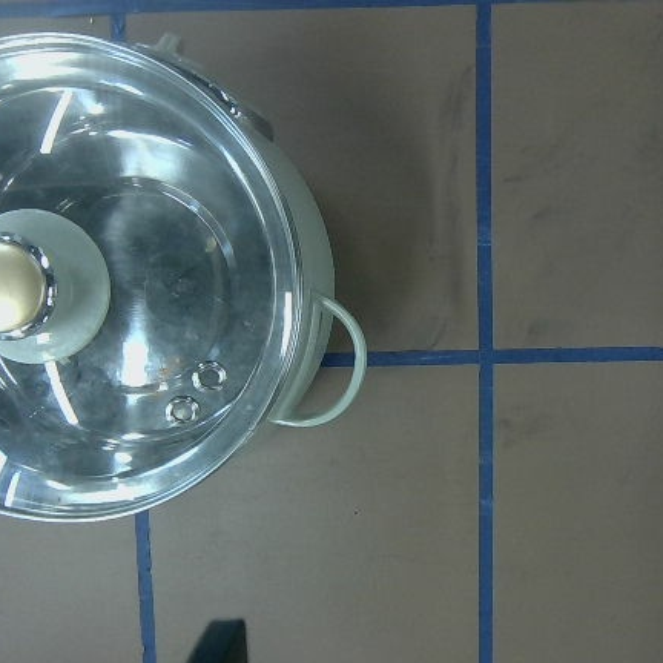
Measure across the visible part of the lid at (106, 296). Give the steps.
True span: about 23.2 cm
Endpoints: (106, 42), (106, 516)
Span in pixels = 516 - 42 = 474 px
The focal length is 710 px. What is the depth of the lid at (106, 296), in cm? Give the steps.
Depth = focal length * true span / span in pixels = 710 * 23.2 / 474 = 34.8 cm
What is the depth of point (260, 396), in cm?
35.6
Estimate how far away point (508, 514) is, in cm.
50.1
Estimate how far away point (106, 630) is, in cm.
51.2
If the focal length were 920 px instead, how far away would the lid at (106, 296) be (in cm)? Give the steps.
Depth = focal length * true span / span in pixels = 920 * 23.2 / 474 = 45.0 cm
